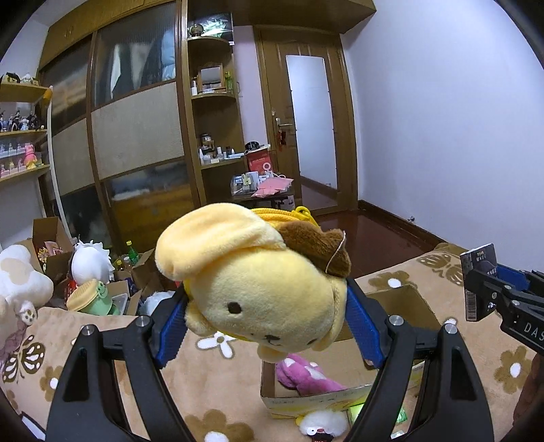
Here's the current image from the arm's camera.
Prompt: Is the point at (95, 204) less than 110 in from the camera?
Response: Yes

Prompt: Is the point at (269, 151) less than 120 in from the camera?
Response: Yes

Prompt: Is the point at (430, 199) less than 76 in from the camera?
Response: Yes

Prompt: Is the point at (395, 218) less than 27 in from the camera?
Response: No

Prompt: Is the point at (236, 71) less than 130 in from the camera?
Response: Yes

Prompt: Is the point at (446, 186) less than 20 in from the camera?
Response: No

